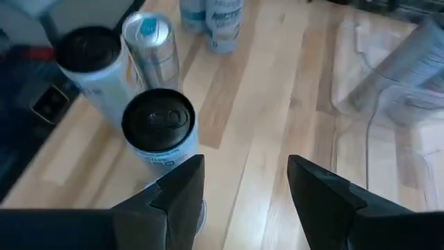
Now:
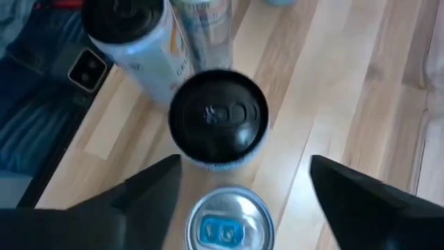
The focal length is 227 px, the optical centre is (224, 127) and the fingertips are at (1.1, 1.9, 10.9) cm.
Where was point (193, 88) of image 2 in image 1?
[142, 102]
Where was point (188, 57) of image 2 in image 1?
[142, 89]
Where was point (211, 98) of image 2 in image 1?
[154, 108]
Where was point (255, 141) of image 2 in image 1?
[186, 136]
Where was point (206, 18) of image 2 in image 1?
[156, 58]
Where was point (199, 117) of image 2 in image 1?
[145, 120]
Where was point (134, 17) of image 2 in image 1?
[98, 54]
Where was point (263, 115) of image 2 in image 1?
[191, 119]
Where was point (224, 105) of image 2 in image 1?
[164, 113]
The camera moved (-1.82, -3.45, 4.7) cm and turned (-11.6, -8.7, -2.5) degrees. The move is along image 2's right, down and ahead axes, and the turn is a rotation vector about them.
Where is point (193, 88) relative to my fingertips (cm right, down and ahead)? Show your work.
Same point in image 1: (142, 102)
Lens distortion: small
With the camera's turn undone = (142, 102) rotated by (11.6, 8.7, 2.5) degrees = (179, 53)
Shift in y = 53 − 88 = -35 px
Pixels from centre = 53 − 127 = -74 px
Depth = (focal length × move down − pixels from centre × move ahead) ÷ shift = (227 × (-3.45) − (-74) × 4.7) ÷ (-35) = (-783.15 − (-347.8)) ÷ (-35) = -435.35 ÷ (-35) = 12.4 cm
Right of the camera = (x − centre x) × depth ÷ focal length = (193 − 224) × 12.4 ÷ 227 = -1.7 cm
Down from the camera = (y − centre y) × depth ÷ focal length = (88 − 127) × 12.4 ÷ 227 = -2.1 cm
From the fingertips = (right, down, depth) − fingertips = (-1.7, -2.1, 12.4) − (1.1, 1.9, 10.9) = (-2.8, -4.0, 1.5) cm
Between the fingers? no
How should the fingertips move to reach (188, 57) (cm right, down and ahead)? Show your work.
Same point in image 1: (142, 89)
Lens distortion: small
With the camera's turn undone = (142, 89) rotated by (11.6, 8.7, 2.5) degrees = (179, 39)
Shift in y = 39 − 57 = -18 px
Pixels from centre = 39 − 127 = -88 px
Depth = (focal length × move down − pixels from centre × move ahead) ÷ shift = (227 × (-3.45) − (-88) × 4.7) ÷ (-18) = (-783.15 − (-413.6)) ÷ (-18) = -369.55 ÷ (-18) = 20.5 cm
Right of the camera = (x − centre x) × depth ÷ focal length = (188 − 224) × 20.5 ÷ 227 = -3.3 cm
Down from the camera = (y − centre y) × depth ÷ focal length = (57 − 127) × 20.5 ÷ 227 = -6.3 cm
From the fingertips = (right, down, depth) − fingertips = (-3.3, -6.3, 20.5) − (1.1, 1.9, 10.9) = (-4.4, -8.2, 9.6) cm
Between the fingers? no
